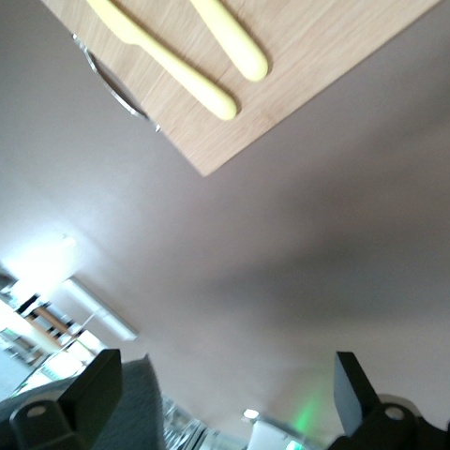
> To center the grey cloth at (135, 426) on the gripper's axis, what sideways and vertical motion is required?
Left by 5.2 cm and down by 4.7 cm
> What is the forward (approach-axis) distance from the jaw tips to the grey cloth at (135, 426)?
Roughly 1.9 cm
